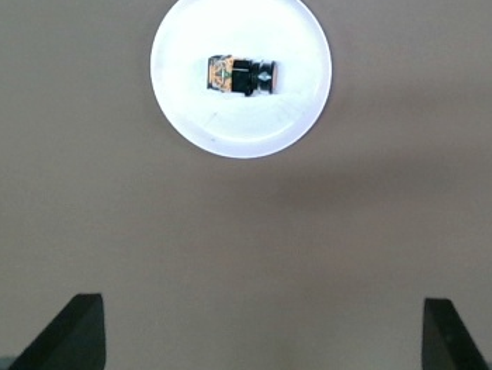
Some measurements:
How do I get my jaws over to the switch at pixel x=241, y=75? Need all three directions.
Answer: 4.9 centimetres to the left, then 5.3 centimetres up, then 38.9 centimetres forward.
